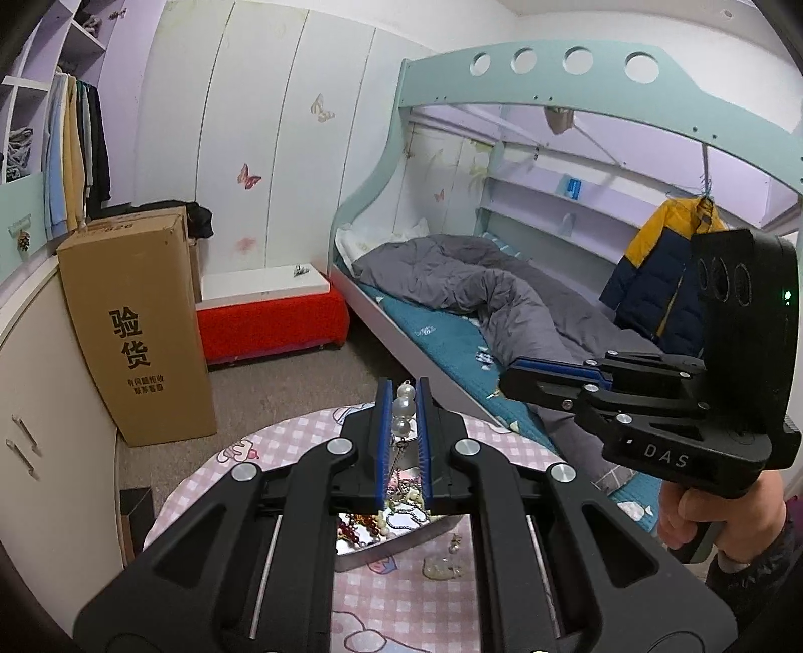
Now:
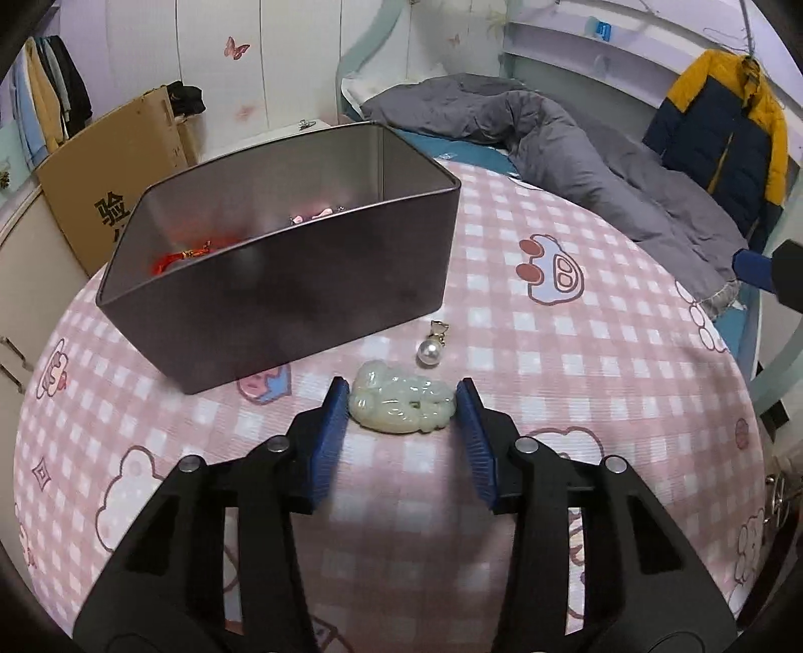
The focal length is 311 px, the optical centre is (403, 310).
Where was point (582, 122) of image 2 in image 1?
[546, 289]
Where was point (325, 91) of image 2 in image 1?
[320, 236]
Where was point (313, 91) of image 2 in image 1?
[310, 236]
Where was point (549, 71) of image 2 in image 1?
[521, 226]
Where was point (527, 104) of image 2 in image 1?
[500, 283]
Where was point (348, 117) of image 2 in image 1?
[337, 269]
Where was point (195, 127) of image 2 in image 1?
[201, 250]
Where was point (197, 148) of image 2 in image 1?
[200, 270]
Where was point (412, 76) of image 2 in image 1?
[398, 231]
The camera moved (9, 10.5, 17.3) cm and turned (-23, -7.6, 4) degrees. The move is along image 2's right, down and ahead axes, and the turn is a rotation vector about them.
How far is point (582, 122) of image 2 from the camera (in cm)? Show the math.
In image 1: (546, 289)
Lens distortion: too large to triangulate
Depth by eye ≈ 93.0 cm
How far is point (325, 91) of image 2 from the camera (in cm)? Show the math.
In image 1: (320, 236)
Lens distortion: too large to triangulate
Depth by eye ≈ 125.1 cm
